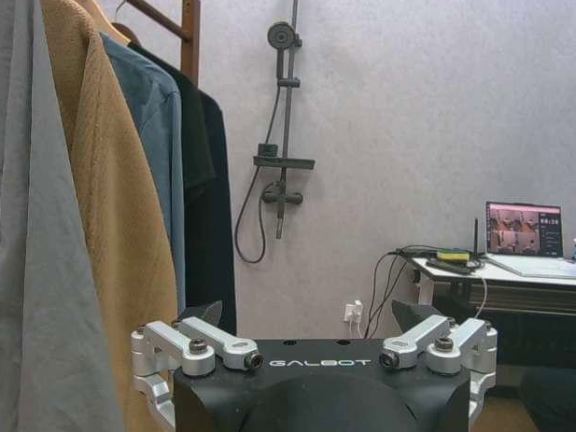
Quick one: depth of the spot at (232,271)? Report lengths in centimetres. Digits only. 78.8
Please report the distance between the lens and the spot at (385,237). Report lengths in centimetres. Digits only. 181.4
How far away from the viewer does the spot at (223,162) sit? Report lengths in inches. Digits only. 29.5
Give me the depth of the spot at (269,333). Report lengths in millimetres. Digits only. 1875
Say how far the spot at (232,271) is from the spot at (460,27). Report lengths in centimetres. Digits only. 163.8
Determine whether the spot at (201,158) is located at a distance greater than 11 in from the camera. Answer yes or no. yes
